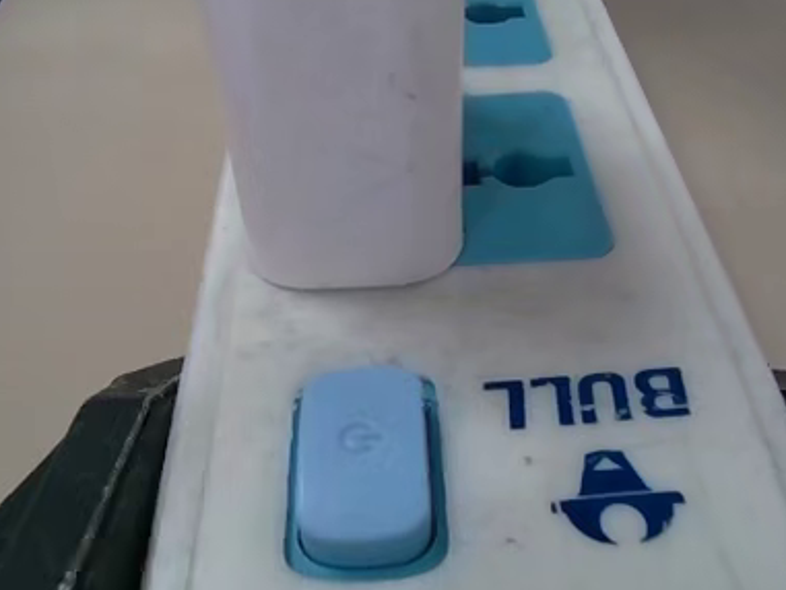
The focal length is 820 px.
| the switch_width (cm) | 1.1 |
| distance camera to the switch (cm) | 6.4 |
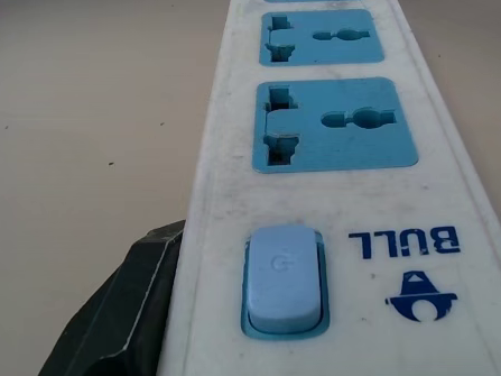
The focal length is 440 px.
| distance camera to the switch (cm) | 6.6 |
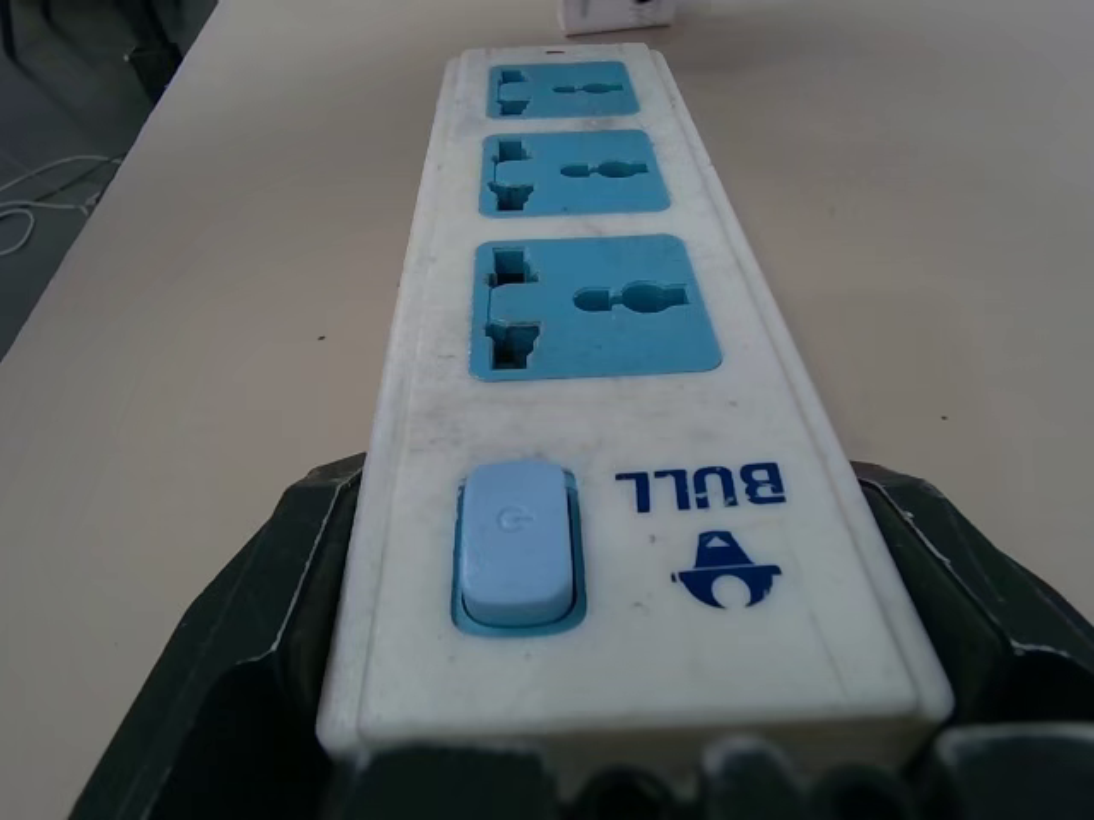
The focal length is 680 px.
| distance camera to the switch (cm) | 6.3 |
